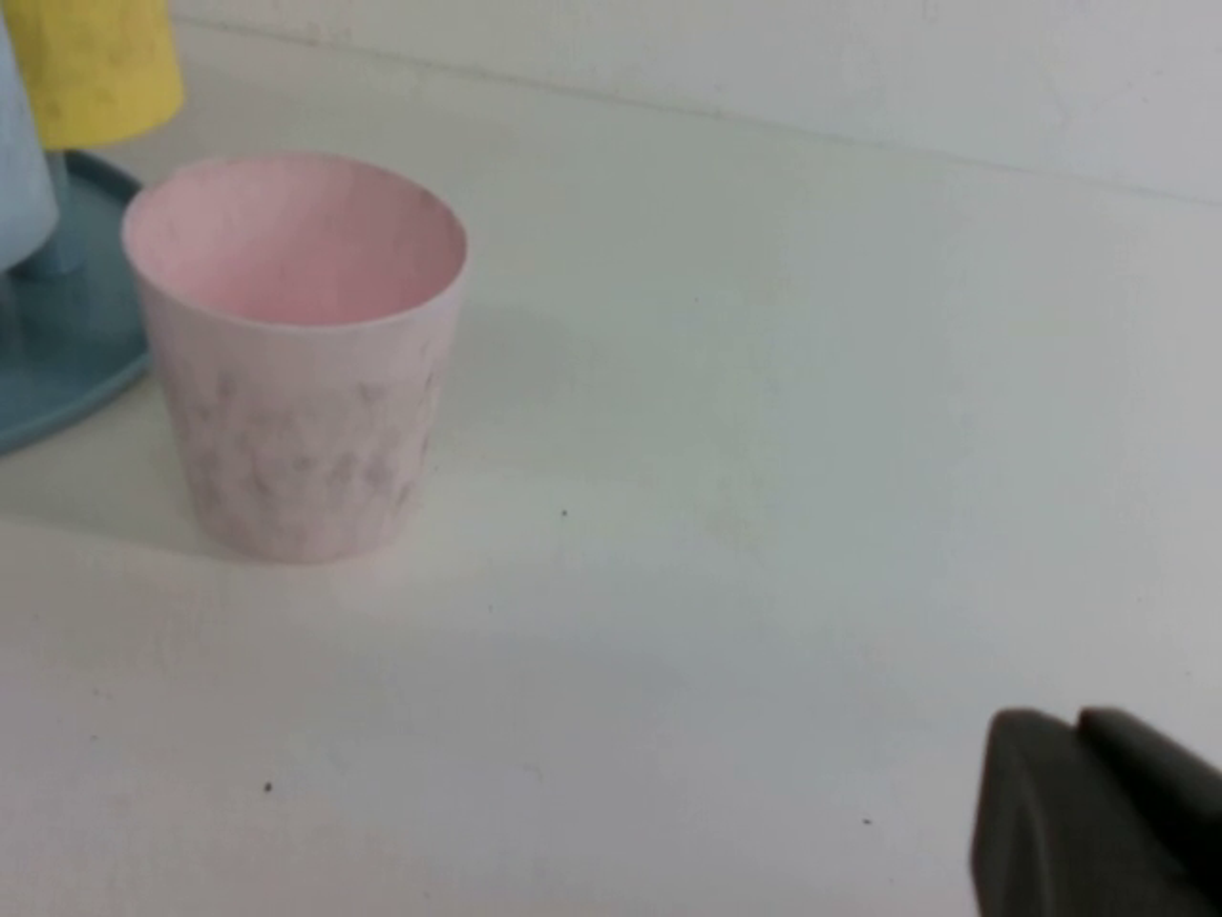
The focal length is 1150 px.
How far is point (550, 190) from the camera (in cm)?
49.0
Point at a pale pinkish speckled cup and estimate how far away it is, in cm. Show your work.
Location: (302, 276)
Edge pixels: (273, 156), (373, 546)
Size in the image = sqrt((373 - 273)**2 + (546 - 156)**2) = 403 px
Actual size ~ 10.4 cm
Depth = focal length * actual size / size in the image = 1150 * 10.4 / 403 = 29.7 cm
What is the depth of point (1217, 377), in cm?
47.4
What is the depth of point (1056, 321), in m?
0.485
